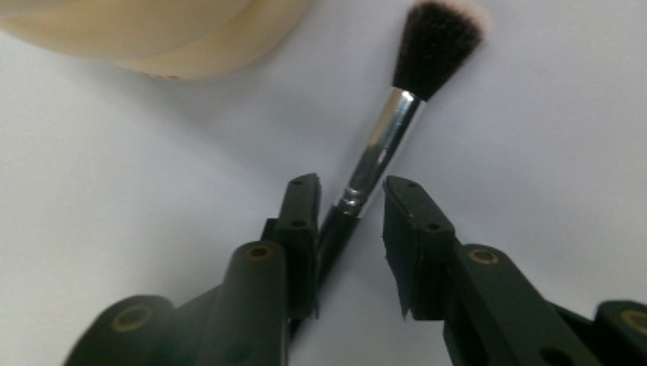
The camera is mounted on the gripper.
lens-to-brush seen at x=382, y=150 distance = 11.3 cm
the spot at pixel x=489, y=156 distance from viewpoint = 11.9 cm
the spot at pixel x=615, y=61 observed depth = 10.9 cm
